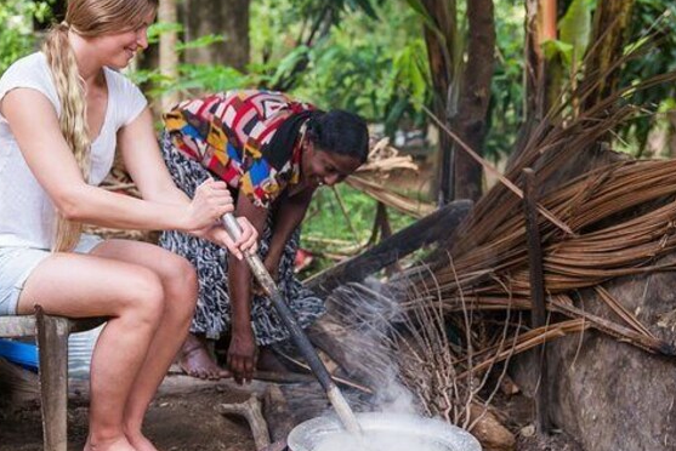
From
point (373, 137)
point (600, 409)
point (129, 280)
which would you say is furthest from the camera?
point (373, 137)

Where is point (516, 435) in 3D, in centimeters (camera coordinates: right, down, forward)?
(65, 77, 416)

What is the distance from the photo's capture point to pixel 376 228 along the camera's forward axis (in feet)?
19.4

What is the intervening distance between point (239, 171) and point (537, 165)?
41.8 inches

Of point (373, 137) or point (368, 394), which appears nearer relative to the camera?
point (368, 394)

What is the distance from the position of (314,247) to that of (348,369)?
2.73 meters

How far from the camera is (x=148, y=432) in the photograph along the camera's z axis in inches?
156

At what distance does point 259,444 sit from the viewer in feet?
12.5

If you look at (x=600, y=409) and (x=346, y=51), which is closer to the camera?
(x=600, y=409)

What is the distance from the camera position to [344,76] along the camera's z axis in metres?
8.84

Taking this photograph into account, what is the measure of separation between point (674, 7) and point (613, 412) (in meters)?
4.20

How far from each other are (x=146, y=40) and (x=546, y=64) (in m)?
2.55

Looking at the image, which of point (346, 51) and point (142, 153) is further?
point (346, 51)

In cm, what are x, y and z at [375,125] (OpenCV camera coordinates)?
(32, -86, 987)

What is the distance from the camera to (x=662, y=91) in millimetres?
7359

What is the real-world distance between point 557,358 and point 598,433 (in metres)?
0.38

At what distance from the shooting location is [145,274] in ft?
10.5

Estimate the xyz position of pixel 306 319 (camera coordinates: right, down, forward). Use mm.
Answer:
(-125, 374, 4525)

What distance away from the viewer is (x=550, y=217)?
3916 mm

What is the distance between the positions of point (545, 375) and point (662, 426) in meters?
0.74

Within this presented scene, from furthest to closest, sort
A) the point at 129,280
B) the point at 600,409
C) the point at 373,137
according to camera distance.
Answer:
the point at 373,137
the point at 600,409
the point at 129,280

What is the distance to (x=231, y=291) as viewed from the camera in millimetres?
4051

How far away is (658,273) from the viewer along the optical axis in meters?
3.65
